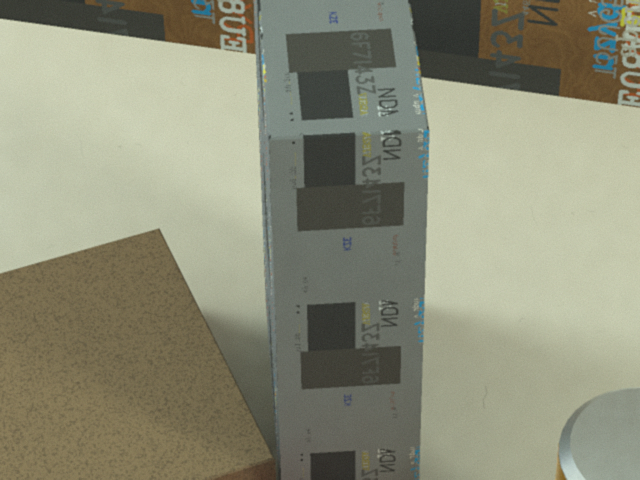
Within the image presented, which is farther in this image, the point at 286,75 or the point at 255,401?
the point at 255,401

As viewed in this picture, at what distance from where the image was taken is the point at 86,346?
100.3 centimetres

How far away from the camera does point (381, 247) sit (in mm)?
859

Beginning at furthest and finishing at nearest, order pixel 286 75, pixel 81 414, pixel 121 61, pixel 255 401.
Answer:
1. pixel 121 61
2. pixel 255 401
3. pixel 81 414
4. pixel 286 75

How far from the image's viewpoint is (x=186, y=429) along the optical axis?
969 mm

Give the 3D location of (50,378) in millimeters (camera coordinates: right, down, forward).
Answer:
(-115, 59, 990)

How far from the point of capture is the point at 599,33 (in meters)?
1.202

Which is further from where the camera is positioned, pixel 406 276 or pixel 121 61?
pixel 121 61

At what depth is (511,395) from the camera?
3.429 ft

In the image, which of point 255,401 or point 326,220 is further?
point 255,401

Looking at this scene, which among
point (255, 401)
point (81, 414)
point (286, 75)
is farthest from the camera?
point (255, 401)

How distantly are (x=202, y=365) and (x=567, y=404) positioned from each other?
169 millimetres

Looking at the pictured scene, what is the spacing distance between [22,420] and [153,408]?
2.16 inches

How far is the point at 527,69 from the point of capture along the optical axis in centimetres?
123.0

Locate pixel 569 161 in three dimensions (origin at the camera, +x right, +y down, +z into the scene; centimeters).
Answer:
(12.4, -3.9, 115.4)

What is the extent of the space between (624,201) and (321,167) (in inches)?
13.34

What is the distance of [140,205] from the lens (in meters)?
1.135

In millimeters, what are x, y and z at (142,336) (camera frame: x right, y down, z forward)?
(-77, 42, 1007)

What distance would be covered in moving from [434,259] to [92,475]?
0.756 ft

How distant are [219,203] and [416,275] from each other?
0.280m

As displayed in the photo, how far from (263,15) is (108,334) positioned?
202mm

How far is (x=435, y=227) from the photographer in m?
1.122

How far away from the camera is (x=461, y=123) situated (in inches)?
46.24
